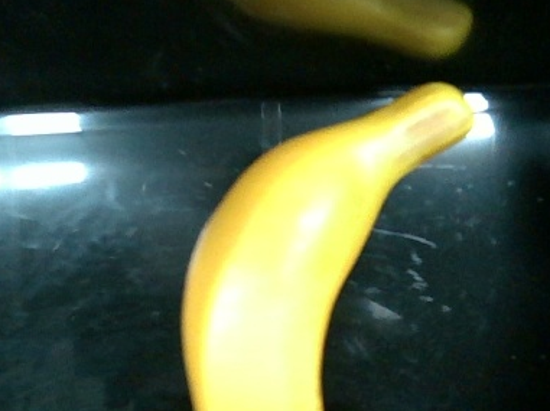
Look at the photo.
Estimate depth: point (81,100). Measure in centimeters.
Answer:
It's 15.5cm away.
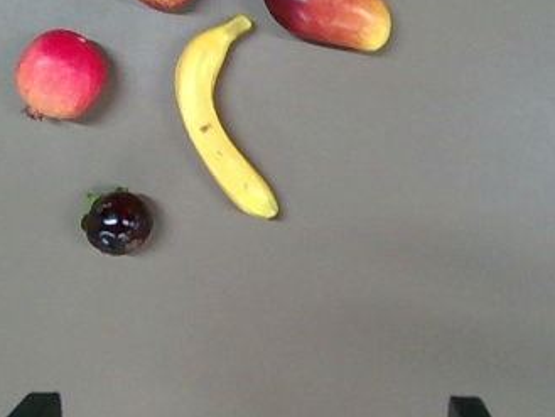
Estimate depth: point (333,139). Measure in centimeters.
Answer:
It's 63.2cm away.
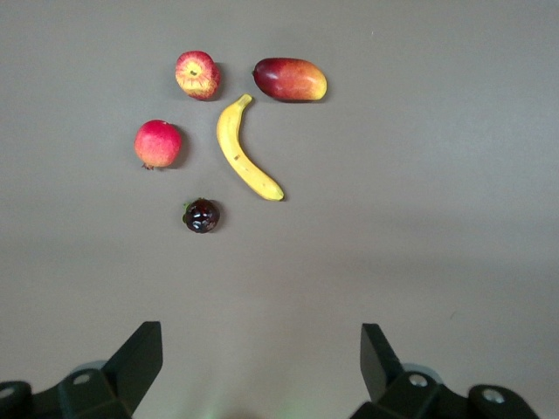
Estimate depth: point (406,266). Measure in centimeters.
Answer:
It's 62.2cm away.
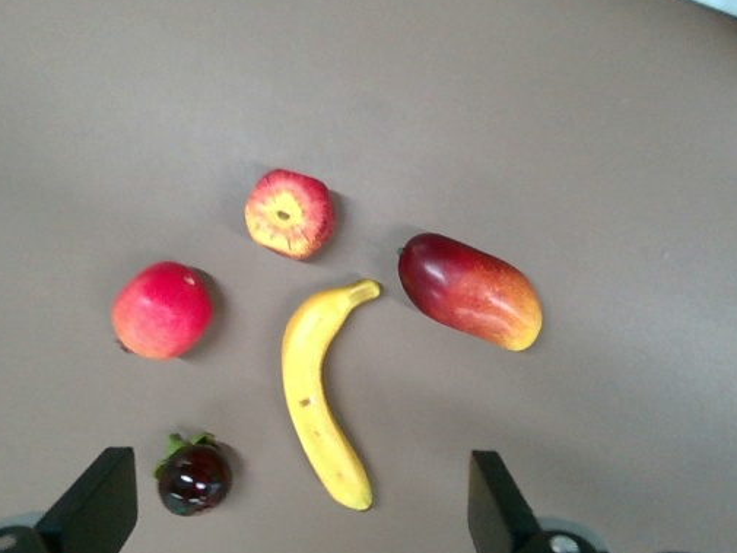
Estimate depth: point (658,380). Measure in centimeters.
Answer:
It's 47.0cm away.
